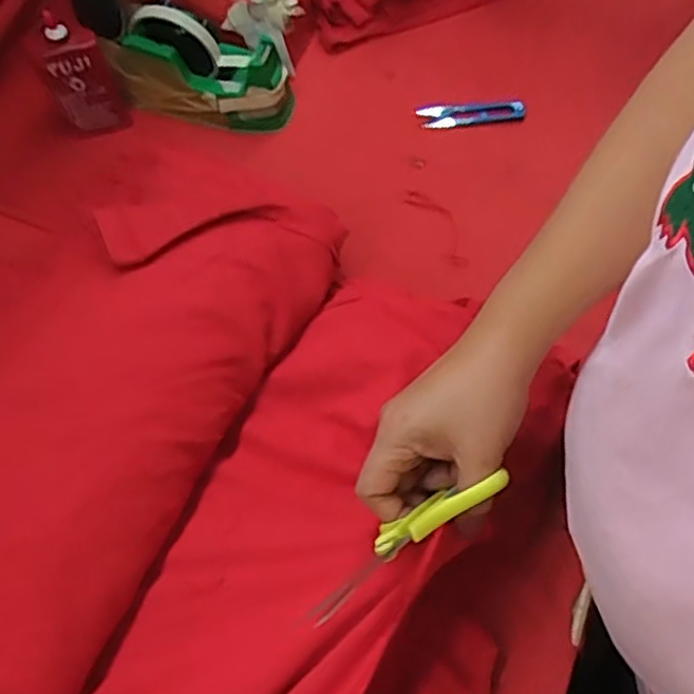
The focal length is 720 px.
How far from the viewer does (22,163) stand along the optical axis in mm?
701

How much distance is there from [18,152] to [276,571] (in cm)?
47.3

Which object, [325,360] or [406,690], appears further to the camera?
[325,360]

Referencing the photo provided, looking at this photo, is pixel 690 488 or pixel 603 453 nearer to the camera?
pixel 690 488

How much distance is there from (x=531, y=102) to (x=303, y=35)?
0.314 m

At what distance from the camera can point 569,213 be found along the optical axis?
42.0cm

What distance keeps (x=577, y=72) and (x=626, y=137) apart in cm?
52.9

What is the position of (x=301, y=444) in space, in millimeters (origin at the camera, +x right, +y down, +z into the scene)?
(-33, 72, 525)

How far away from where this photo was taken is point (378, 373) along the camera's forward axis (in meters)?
0.533

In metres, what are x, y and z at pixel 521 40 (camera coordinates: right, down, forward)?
(0.201, -0.349, 0.836)

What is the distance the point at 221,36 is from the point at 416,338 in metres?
0.374

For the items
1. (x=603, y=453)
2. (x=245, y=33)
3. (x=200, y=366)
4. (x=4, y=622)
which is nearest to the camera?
(x=603, y=453)

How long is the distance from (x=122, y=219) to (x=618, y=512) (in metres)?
0.415

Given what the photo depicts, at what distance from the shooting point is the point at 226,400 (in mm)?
512

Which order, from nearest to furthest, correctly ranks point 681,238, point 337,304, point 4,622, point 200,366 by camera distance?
point 681,238
point 4,622
point 200,366
point 337,304

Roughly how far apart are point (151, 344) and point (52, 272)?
0.163 m

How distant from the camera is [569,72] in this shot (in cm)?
87.9

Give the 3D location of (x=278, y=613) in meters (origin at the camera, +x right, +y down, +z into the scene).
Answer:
(-0.044, 0.171, 0.455)

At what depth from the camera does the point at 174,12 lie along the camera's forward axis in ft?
2.133

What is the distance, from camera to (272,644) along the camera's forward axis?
44.8 centimetres

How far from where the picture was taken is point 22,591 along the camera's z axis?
17.01 inches

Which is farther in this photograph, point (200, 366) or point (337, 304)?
point (337, 304)

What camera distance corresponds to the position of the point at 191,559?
19.22 inches
